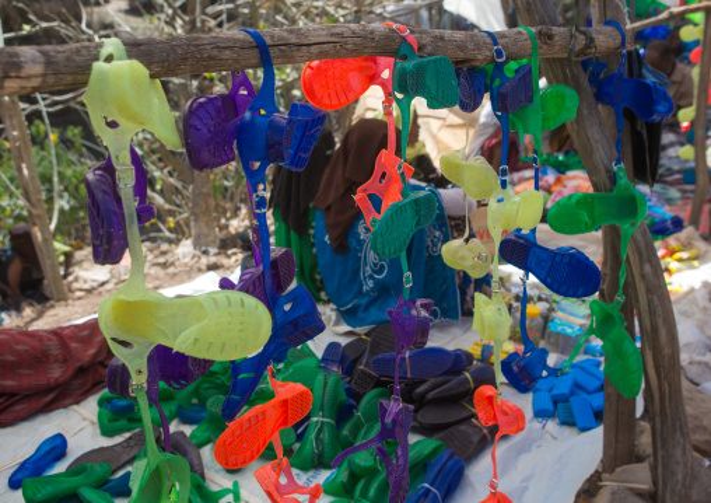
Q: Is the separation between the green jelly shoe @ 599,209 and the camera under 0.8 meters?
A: no
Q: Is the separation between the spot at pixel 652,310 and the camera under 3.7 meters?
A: yes
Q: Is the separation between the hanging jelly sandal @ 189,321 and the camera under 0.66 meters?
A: no
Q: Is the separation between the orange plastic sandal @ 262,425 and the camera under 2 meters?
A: yes
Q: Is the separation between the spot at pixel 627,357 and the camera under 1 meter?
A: no
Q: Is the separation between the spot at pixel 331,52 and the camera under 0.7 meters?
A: no
